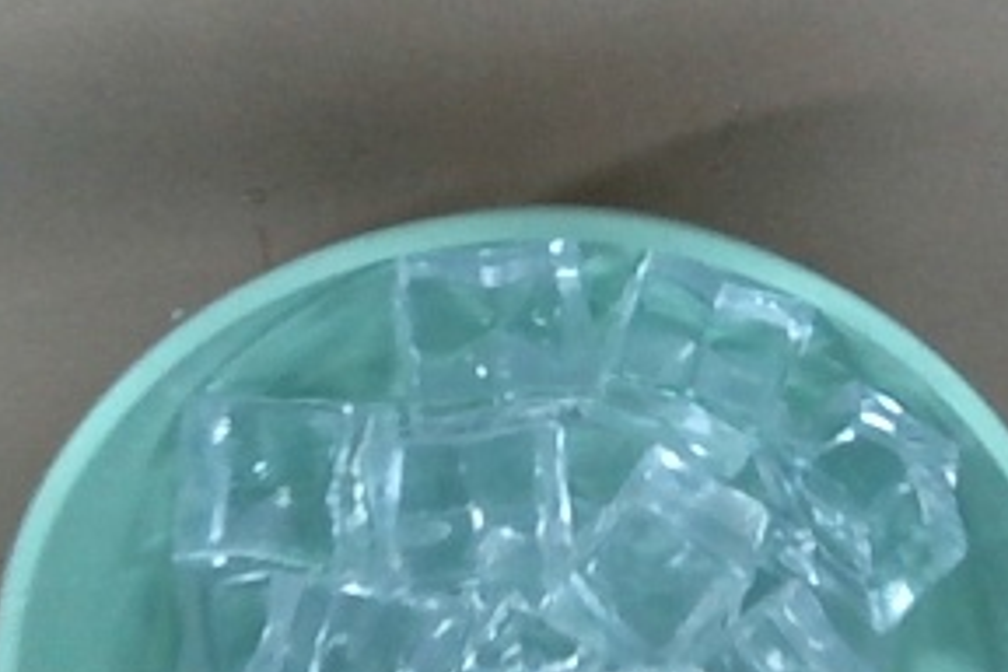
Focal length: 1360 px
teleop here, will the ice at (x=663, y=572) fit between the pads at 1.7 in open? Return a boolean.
True
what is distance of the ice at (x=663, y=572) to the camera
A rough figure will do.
7 in.
